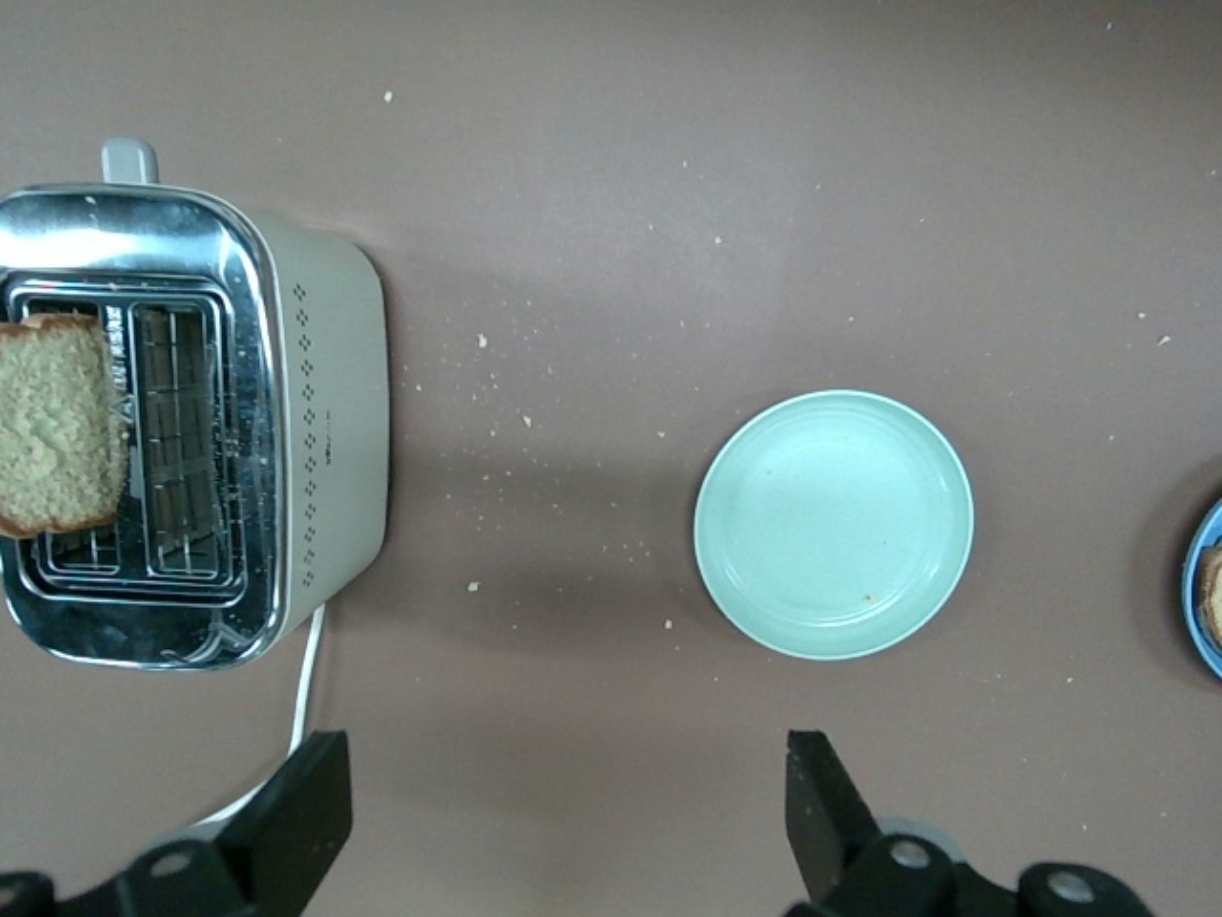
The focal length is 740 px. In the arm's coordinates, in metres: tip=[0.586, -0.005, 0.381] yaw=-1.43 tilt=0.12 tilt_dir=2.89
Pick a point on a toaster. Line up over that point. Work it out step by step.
Toaster: pixel (243, 319)
Spot straight below the gripper: (627, 446)
Gap right in the picture ~ -0.177 m
Gap up in the picture ~ 0.096 m
Picture right, in the arm's axes = (cos(yaw), sin(yaw)) = (cos(-1.43), sin(-1.43)) = (0.140, -0.990)
Picture up, in the arm's axes = (-sin(yaw), cos(yaw)) = (0.990, 0.140)
Move = gap right * picture right + gap up * picture up = -0.177 * (0.140, -0.990) + 0.096 * (0.990, 0.140) = (0.070, 0.189) m
Goal = tip + move = (0.586, -0.005) + (0.070, 0.189) = (0.656, 0.184) m
Distance to move = sqrt(0.070**2 + 0.189**2) = 0.202 m
Lined up already (within 0.02 m)? 0.202 >= 0.02, so no
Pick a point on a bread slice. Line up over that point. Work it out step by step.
Bread slice: pixel (62, 425)
Spot straight below the gripper: (627, 446)
Gap right in the picture ~ -0.269 m
Gap up in the picture ~ 0.048 m
Picture right, in the arm's axes = (cos(yaw), sin(yaw)) = (cos(-1.43), sin(-1.43)) = (0.140, -0.990)
Picture up, in the arm's axes = (-sin(yaw), cos(yaw)) = (0.990, 0.140)
Move = gap right * picture right + gap up * picture up = -0.269 * (0.140, -0.990) + 0.048 * (0.990, 0.140) = (0.010, 0.273) m
Goal = tip + move = (0.586, -0.005) + (0.010, 0.273) = (0.596, 0.268) m
Distance to move = sqrt(0.010**2 + 0.273**2) = 0.273 m
Lined up already (within 0.02 m)? 0.273 >= 0.02, so no
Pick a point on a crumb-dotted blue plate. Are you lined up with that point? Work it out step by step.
Crumb-dotted blue plate: pixel (833, 507)
Spot straight below the gripper: (627, 446)
Gap right in the picture ~ 0.150 m
Gap up in the picture ~ -0.047 m
Picture right, in the arm's axes = (cos(yaw), sin(yaw)) = (cos(-1.43), sin(-1.43)) = (0.140, -0.990)
Picture up, in the arm's axes = (-sin(yaw), cos(yaw)) = (0.990, 0.140)
Move = gap right * picture right + gap up * picture up = 0.150 * (0.140, -0.990) + (-0.047) * (0.990, 0.140) = (-0.026, -0.155) m
Goal = tip + move = (0.586, -0.005) + (-0.026, -0.155) = (0.560, -0.160) m
Distance to move = sqrt((-0.026)**2 + (-0.155)**2) = 0.157 m
Lined up (within 0.02 m)? 0.157 >= 0.02, so no
